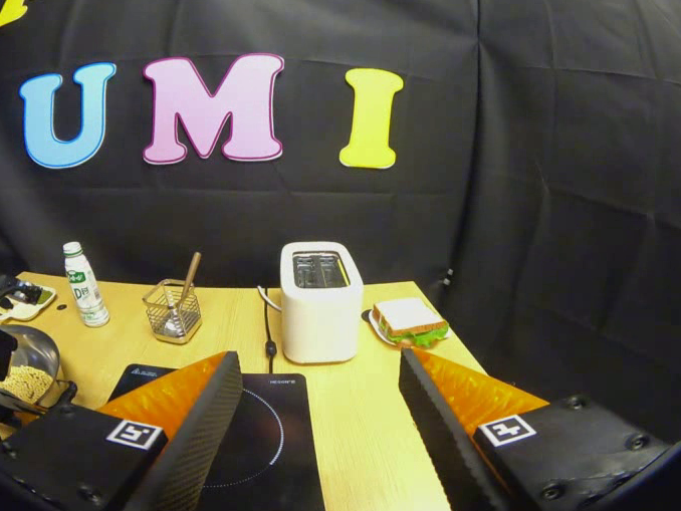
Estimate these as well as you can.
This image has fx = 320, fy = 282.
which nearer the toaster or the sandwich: The toaster.
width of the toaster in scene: 4.7 inches.
